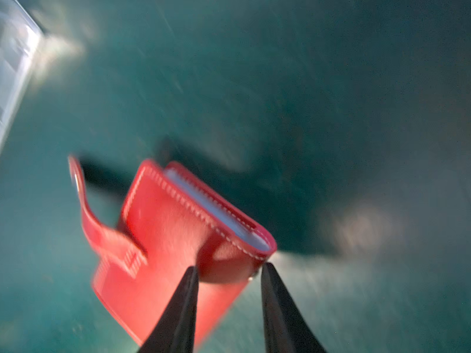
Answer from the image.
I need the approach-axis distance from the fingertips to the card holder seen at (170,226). 0.010 metres
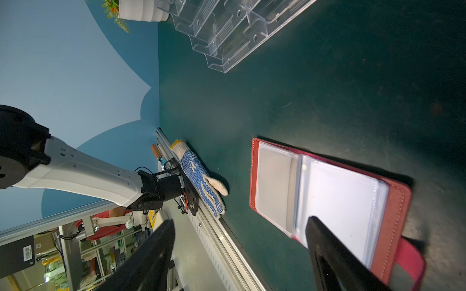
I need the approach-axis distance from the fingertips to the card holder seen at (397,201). 0.027 metres
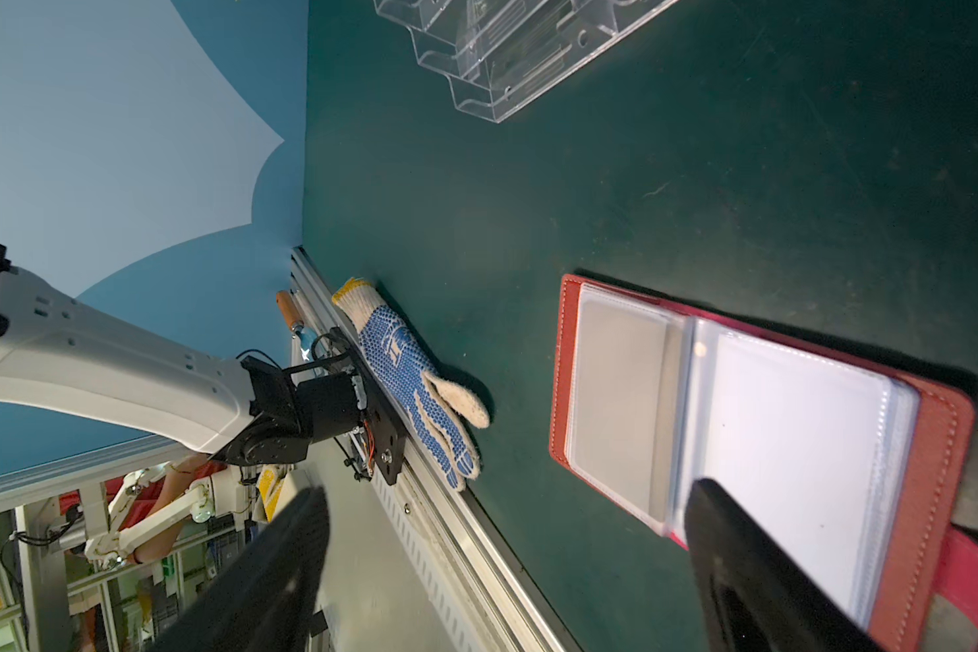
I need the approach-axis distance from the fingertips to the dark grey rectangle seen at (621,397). 0.106 metres
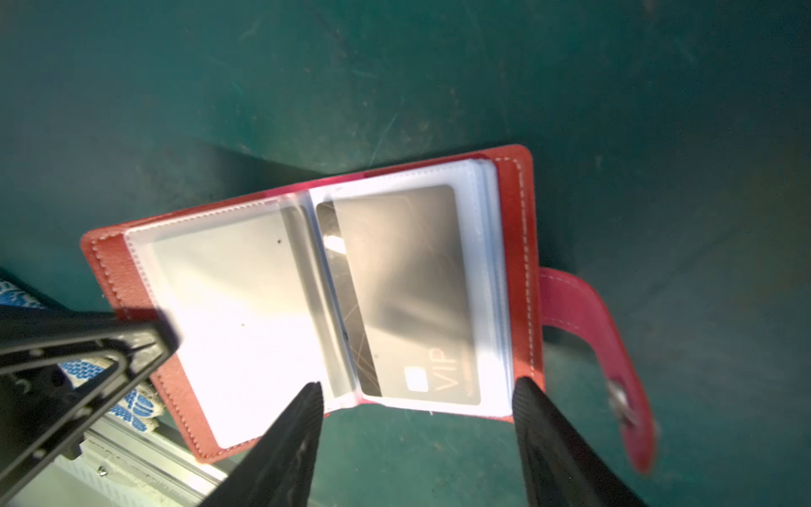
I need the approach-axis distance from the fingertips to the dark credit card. 0.023 metres
